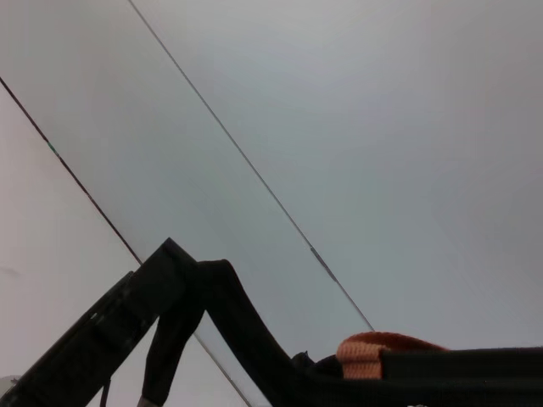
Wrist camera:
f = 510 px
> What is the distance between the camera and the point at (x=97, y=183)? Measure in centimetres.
Approx. 85 centimetres
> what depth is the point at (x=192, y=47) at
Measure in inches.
Approx. 21 inches
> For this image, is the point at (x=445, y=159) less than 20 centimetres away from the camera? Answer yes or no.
No
